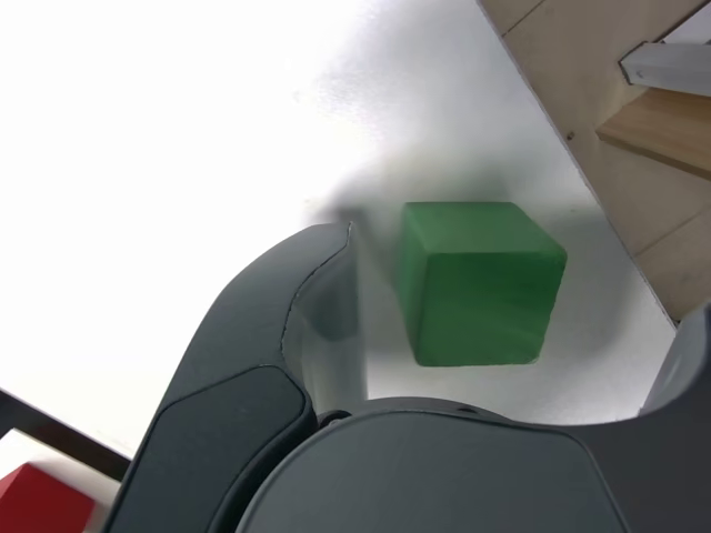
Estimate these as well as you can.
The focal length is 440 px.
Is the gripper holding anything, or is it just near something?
It doesn't appear to be holding anything; a green cube is between its open fingers.
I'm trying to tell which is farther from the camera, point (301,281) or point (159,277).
Point (159,277).
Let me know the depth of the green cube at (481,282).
12.0 centimetres.
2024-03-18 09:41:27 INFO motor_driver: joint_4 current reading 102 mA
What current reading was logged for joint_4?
102 mA
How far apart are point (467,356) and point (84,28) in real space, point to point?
14.6 centimetres.
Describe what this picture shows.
A dark grey gripper is positioned over a shiny white surface with a green cube between its fingers, part of a red block at the lower left and a beige floor at the upper right.
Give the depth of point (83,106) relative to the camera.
13.1 centimetres.
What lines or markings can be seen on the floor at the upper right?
The beige floor has thin dark lines across it, like the joints between tiles.
